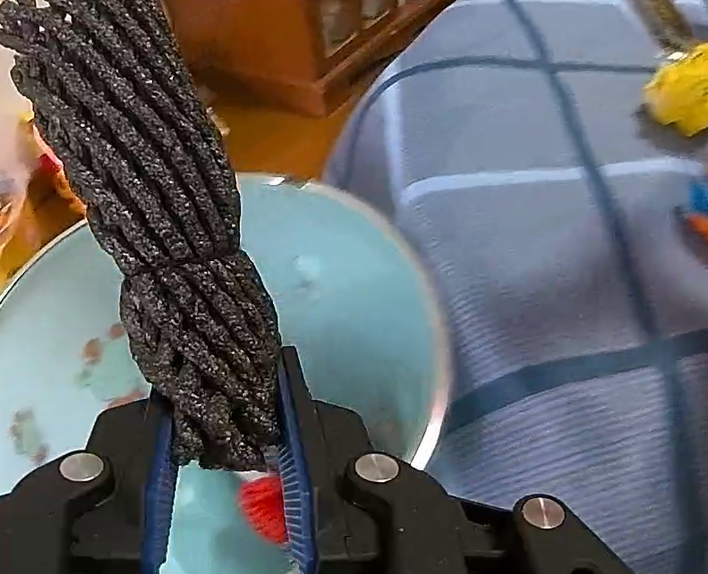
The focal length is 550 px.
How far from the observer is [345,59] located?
4.421 ft

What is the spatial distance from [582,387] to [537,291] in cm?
4.5

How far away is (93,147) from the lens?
101 millimetres

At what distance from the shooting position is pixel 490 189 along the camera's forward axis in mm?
251

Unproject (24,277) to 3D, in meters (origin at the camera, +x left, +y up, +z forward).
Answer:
(0.169, 0.002, 0.251)

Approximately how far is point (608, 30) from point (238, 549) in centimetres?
46.7

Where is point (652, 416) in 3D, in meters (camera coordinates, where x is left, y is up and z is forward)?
(-0.107, -0.046, 0.170)

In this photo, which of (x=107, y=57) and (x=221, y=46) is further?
(x=221, y=46)

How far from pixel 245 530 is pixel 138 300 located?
337 mm

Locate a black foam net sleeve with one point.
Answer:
(138, 194)

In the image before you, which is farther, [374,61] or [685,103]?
[374,61]

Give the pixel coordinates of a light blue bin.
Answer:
[29, 357]

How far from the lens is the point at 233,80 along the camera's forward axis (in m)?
1.413

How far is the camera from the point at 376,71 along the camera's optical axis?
4.894 feet

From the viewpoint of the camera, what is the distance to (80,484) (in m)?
0.069

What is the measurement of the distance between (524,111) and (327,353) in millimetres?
191

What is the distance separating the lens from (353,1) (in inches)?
50.62

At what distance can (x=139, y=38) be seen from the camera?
0.109m

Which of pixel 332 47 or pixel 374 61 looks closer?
pixel 332 47
